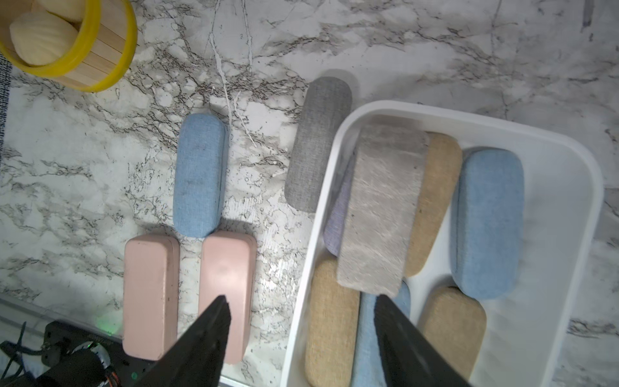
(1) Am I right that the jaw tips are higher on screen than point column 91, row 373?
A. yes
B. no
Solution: A. yes
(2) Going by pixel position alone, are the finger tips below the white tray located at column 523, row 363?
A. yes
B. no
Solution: B. no
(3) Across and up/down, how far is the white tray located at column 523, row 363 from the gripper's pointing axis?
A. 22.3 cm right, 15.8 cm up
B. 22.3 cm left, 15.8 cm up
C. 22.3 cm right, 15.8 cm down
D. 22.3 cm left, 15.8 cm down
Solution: C. 22.3 cm right, 15.8 cm down
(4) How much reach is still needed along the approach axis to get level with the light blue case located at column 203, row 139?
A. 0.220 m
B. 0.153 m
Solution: A. 0.220 m
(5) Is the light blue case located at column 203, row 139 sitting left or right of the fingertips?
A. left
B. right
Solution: A. left
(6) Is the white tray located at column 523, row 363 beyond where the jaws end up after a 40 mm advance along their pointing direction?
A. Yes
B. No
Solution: A. Yes
